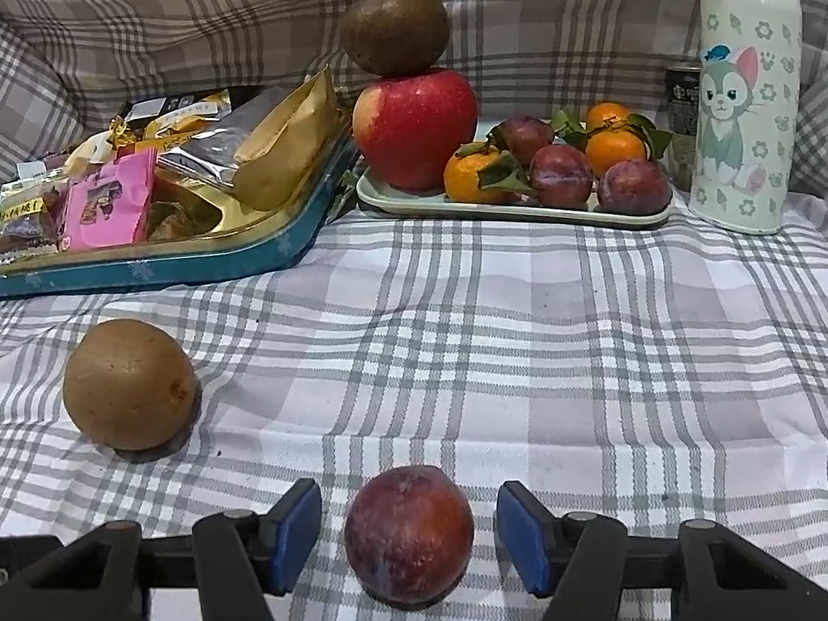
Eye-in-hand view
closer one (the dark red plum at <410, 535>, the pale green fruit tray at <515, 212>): dark red plum
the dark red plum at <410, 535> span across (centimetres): 3.8
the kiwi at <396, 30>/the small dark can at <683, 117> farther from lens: small dark can
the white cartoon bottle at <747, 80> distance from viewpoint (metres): 0.225
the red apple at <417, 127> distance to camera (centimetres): 28.5
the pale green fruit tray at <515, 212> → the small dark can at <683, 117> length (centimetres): 15.6
